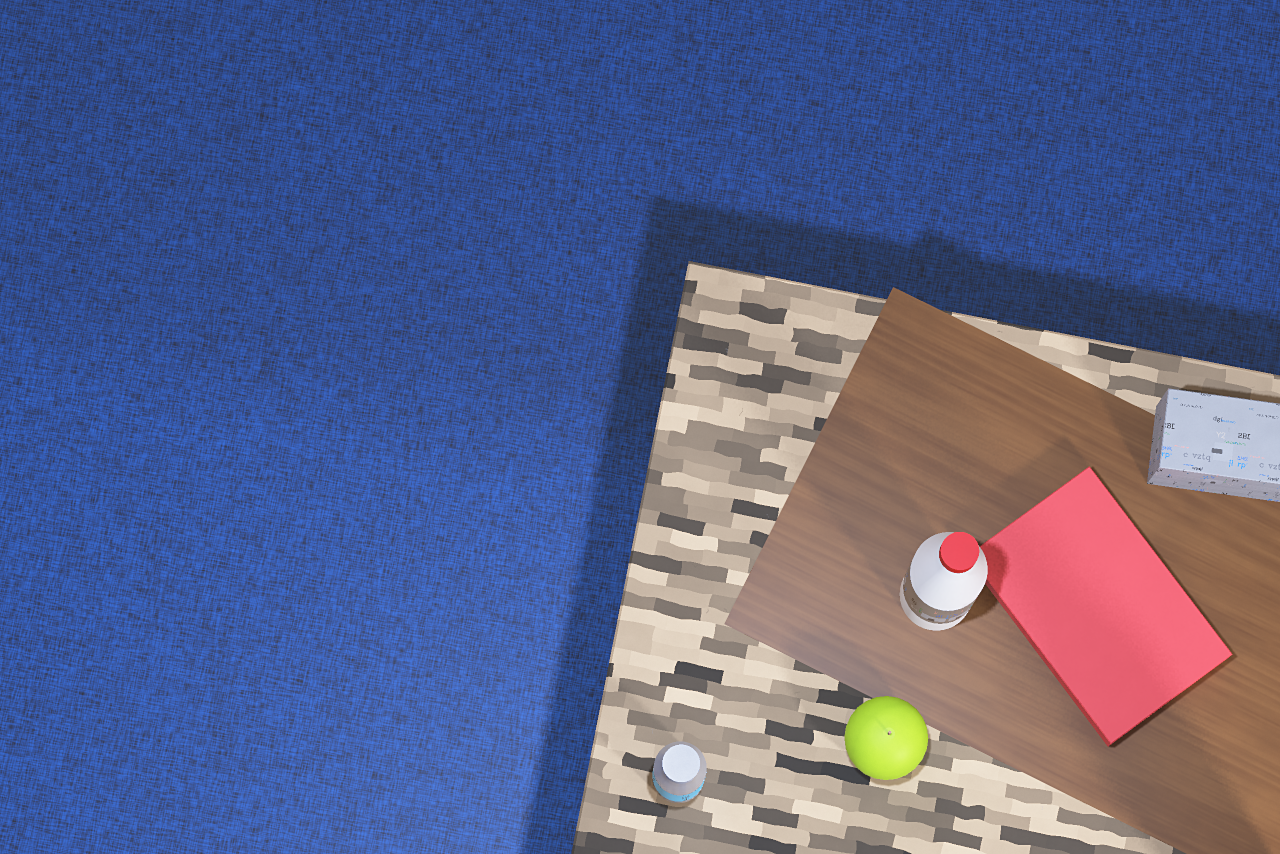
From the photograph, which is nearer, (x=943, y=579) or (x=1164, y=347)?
(x=943, y=579)

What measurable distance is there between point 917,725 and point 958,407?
0.920 ft

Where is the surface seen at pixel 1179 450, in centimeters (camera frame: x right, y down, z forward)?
(43.9, 1.9, 355.5)

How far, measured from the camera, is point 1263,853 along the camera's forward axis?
140.74 inches

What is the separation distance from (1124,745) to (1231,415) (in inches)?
11.22

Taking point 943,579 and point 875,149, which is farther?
point 875,149

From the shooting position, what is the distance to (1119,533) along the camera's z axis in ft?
11.812

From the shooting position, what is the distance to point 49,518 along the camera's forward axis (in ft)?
13.992

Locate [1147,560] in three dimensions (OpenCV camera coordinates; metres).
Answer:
(0.417, 0.110, 3.597)

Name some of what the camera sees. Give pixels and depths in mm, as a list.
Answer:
- box (1100,606): 3589 mm

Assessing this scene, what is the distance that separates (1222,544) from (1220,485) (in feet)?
0.188

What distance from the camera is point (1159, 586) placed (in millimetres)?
3593

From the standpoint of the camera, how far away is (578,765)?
13.870 ft

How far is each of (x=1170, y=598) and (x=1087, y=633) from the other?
0.245ft

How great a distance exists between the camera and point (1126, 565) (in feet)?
11.796

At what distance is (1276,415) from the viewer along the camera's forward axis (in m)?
3.562

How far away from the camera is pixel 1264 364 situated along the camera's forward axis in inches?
169.70
